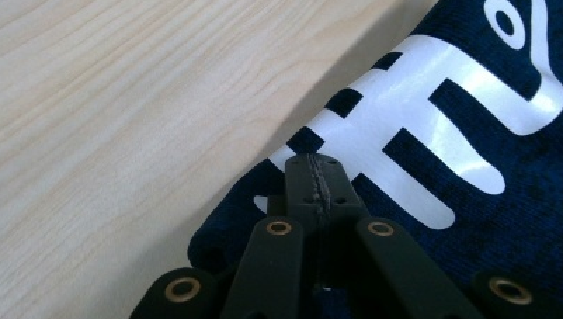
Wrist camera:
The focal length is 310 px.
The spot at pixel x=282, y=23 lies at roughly 150 millimetres from the camera.
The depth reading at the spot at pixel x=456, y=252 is 108 millimetres.
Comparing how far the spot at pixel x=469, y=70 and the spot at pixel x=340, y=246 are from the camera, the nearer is the spot at pixel x=340, y=246.
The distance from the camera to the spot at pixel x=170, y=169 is 117 millimetres.
